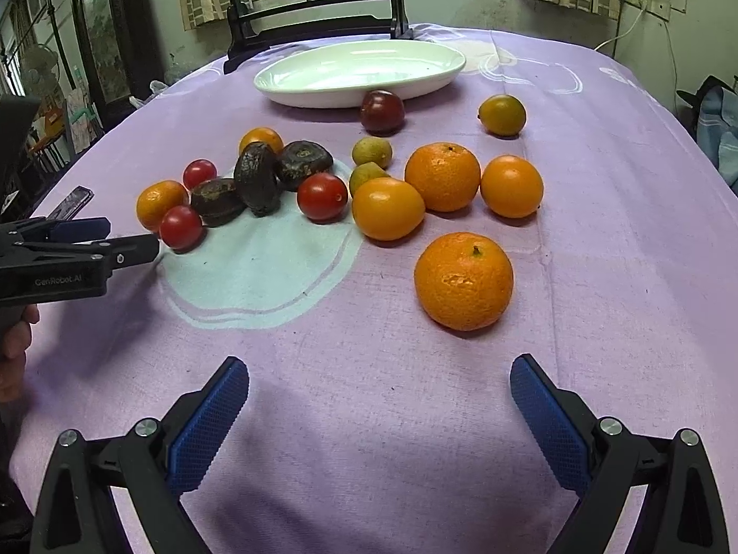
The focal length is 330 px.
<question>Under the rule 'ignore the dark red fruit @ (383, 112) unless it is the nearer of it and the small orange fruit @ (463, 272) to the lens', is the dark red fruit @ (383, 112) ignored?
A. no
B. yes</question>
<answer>B</answer>
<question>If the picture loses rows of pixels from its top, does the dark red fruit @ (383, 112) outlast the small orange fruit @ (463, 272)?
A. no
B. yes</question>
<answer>A</answer>
